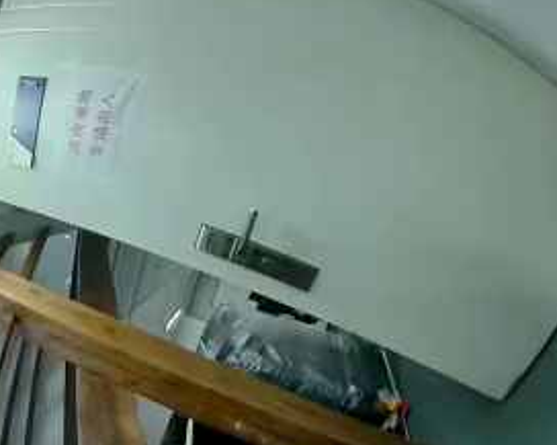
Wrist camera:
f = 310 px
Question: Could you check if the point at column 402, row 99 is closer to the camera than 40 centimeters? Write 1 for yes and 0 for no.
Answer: 0

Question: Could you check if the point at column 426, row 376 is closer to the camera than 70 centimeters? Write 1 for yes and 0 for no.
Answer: 0

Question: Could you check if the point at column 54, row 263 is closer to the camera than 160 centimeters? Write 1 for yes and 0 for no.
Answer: 0

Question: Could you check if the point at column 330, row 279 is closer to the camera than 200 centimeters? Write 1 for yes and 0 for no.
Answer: 1

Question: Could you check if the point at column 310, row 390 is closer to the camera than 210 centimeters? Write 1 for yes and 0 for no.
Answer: 1

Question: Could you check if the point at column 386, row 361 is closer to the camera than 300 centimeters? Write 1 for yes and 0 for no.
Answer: 1

